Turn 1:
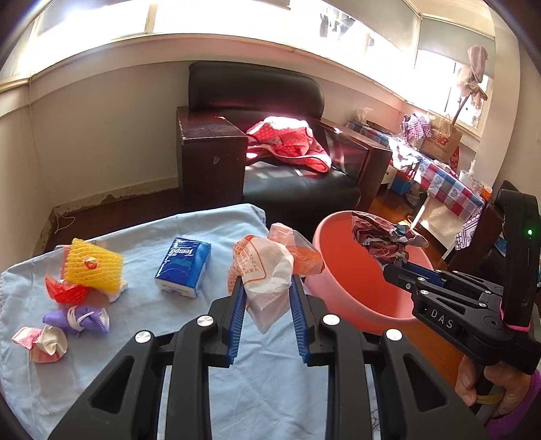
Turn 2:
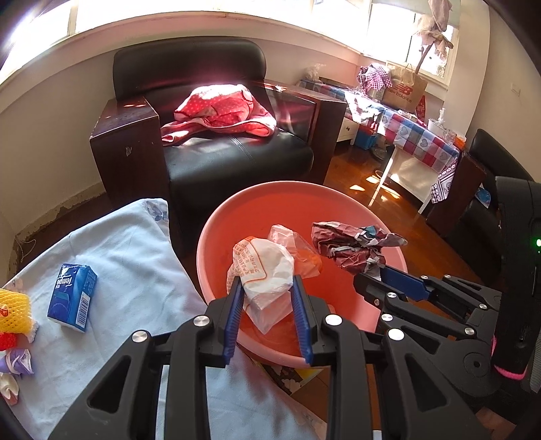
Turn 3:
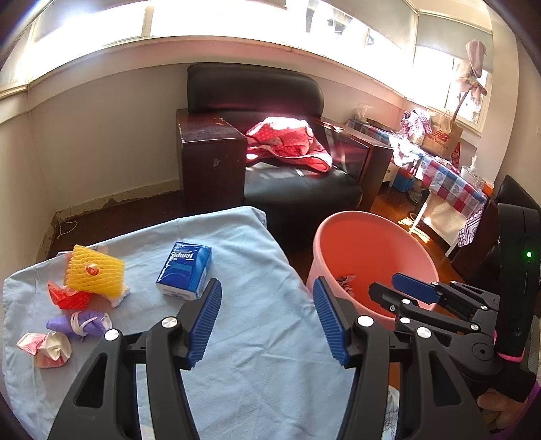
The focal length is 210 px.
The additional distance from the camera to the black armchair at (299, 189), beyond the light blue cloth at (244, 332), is 53.1 cm.
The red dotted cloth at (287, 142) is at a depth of 88.3 cm.
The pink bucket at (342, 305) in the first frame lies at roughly 22.5 cm from the camera.
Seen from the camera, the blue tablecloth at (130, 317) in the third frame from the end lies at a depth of 19.2 cm.
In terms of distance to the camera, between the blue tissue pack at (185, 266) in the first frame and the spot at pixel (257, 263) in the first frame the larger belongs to the blue tissue pack at (185, 266) in the first frame.
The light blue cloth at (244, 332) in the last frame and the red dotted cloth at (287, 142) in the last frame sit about 84.8 cm from each other.
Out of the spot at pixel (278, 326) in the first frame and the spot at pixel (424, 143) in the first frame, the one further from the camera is the spot at pixel (424, 143) in the first frame.
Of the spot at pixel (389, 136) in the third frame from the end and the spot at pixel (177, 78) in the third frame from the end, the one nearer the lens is the spot at pixel (177, 78) in the third frame from the end.
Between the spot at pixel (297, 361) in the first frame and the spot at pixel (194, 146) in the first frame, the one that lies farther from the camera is the spot at pixel (194, 146) in the first frame.
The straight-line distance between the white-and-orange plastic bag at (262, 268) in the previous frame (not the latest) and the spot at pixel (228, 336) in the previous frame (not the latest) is 5.5 cm.
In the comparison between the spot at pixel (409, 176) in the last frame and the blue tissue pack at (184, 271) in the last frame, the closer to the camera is the blue tissue pack at (184, 271) in the last frame.
